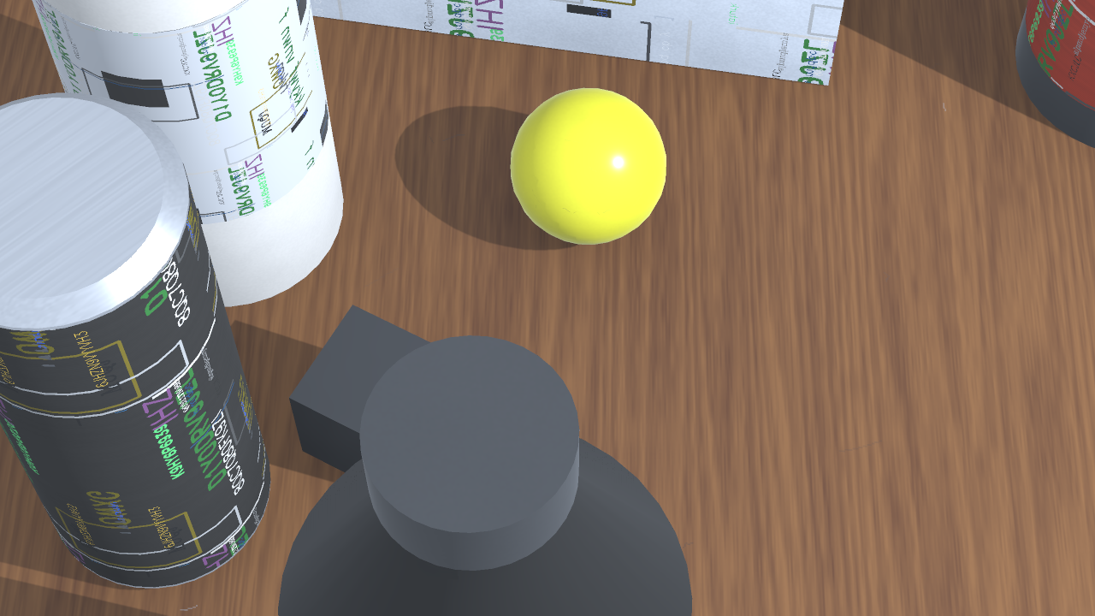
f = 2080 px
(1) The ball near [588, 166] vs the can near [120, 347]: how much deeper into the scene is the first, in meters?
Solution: 0.115 metres
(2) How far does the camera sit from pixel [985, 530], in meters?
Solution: 0.501 metres
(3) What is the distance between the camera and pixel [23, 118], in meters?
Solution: 0.400 metres
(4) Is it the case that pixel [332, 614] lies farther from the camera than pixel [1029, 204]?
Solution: no
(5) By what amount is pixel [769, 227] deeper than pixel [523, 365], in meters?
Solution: 0.255 metres
